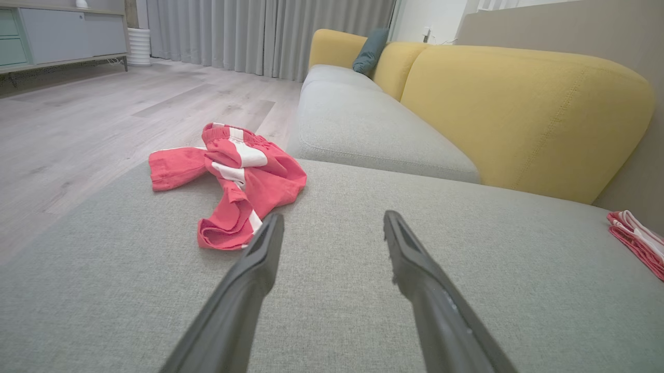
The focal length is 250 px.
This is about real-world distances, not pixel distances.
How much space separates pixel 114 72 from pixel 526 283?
127.91 inches

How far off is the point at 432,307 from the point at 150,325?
0.687 ft

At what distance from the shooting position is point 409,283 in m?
0.079

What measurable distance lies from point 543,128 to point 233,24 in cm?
369.8

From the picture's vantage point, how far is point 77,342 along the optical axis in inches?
6.51

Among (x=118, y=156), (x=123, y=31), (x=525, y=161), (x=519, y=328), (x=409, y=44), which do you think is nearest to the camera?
(x=519, y=328)

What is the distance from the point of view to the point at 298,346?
189 millimetres

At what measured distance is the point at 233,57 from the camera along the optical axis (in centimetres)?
333.9

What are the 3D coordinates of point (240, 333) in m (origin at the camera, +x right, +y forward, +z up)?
(-0.023, 0.063, -0.034)

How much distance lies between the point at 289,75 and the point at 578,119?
3.508 m

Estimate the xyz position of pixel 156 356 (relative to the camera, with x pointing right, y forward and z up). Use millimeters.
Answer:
(-120, 168, -109)

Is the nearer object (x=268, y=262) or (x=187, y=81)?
(x=268, y=262)

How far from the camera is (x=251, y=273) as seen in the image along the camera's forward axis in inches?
2.93

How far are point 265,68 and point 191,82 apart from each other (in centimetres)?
128.1

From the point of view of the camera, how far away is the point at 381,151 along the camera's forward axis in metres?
0.674

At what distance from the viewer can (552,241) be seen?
0.353m

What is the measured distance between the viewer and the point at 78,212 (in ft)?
0.916

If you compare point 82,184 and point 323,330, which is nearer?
point 323,330

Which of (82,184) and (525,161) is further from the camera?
(82,184)

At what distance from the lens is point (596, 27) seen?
29.73 inches

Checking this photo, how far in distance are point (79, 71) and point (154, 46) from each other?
1439mm

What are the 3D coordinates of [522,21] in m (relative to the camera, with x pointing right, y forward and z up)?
(0.850, 1.082, 0.791)

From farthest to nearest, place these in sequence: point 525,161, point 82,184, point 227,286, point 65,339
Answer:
point 82,184 > point 525,161 > point 65,339 > point 227,286
